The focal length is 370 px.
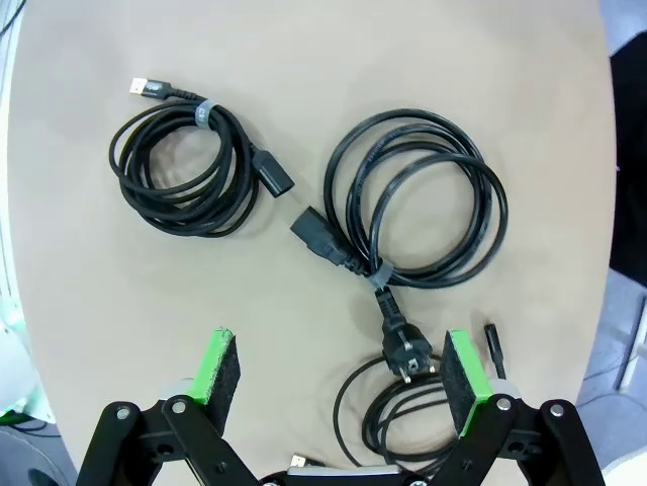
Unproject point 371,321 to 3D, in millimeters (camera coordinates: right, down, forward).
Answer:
(38, 56, 292)

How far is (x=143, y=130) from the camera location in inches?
9.36

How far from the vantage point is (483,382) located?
102 millimetres

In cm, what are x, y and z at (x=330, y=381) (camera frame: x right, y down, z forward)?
(0.5, 11.1, 30.3)

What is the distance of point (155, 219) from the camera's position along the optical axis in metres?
0.233

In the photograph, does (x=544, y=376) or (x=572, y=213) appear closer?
(x=572, y=213)

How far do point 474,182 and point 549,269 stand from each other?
4.30 inches

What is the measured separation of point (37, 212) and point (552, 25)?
0.505 meters

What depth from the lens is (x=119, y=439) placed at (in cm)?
7.6

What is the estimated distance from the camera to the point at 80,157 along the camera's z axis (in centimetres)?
26.7

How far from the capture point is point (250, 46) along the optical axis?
25.1cm

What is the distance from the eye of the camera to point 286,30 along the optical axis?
0.815ft

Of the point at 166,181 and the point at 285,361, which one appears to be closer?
the point at 166,181

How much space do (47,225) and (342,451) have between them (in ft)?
1.160

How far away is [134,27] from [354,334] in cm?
32.1

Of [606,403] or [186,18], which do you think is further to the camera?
[606,403]

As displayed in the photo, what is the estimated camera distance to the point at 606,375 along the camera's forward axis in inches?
49.04
